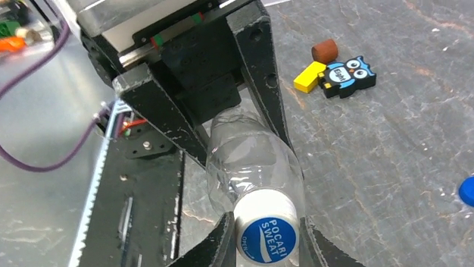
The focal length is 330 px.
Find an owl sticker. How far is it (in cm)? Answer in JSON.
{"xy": [349, 76], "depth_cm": 43.5}
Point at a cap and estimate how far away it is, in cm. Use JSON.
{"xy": [266, 221], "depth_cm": 13.9}
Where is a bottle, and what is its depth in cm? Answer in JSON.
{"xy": [255, 180], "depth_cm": 16.6}
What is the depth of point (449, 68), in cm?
43.4
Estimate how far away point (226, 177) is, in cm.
17.7
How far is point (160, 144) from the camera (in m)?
0.442
